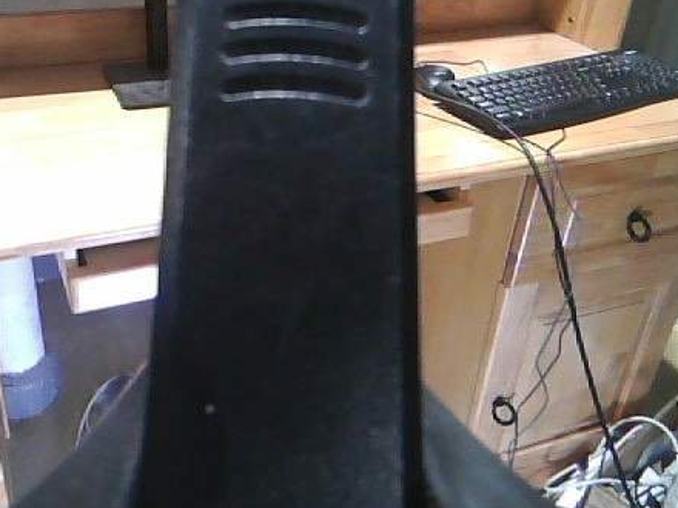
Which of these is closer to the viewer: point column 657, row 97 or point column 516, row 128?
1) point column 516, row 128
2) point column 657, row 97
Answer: 1
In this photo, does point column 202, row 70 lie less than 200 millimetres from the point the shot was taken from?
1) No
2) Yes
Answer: 2
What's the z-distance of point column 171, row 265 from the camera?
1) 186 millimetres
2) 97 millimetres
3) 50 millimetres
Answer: 2
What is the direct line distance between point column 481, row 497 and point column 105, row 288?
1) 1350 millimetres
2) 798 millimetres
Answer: 2
